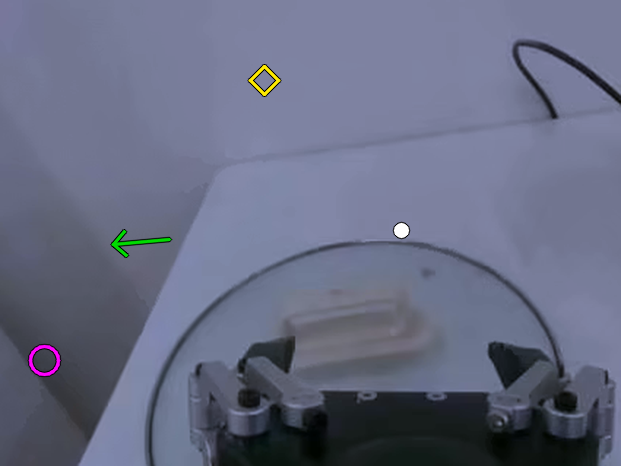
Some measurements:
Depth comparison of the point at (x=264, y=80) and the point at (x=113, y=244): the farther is the point at (x=113, y=244).
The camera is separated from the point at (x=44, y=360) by 87 centimeters.
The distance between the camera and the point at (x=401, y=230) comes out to 46 centimeters.
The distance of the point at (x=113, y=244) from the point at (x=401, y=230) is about 46 centimeters.
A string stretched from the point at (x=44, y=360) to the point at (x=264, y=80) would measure 62 centimeters.
